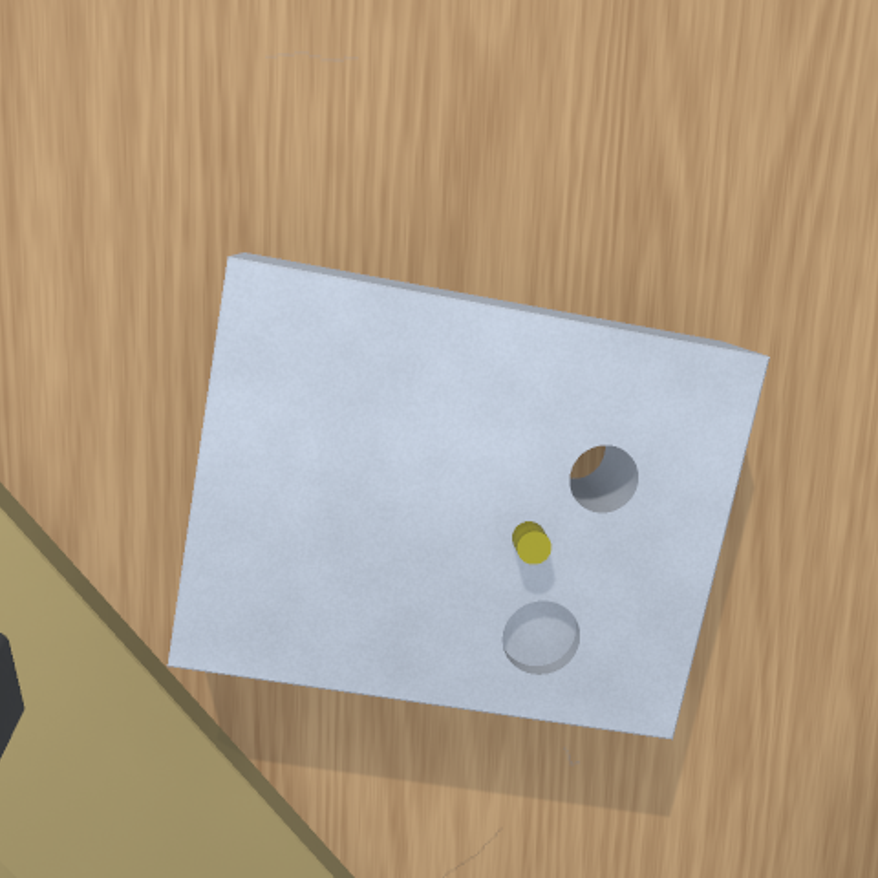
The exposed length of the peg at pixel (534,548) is 0.008 metres.
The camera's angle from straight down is 13 deg.
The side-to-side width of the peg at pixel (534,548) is 0.007 metres.
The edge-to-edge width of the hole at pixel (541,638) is 0.018 metres.
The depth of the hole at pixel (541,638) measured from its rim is 0.005 metres.
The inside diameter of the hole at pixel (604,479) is 0.015 metres.
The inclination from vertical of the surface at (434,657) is 90 deg.
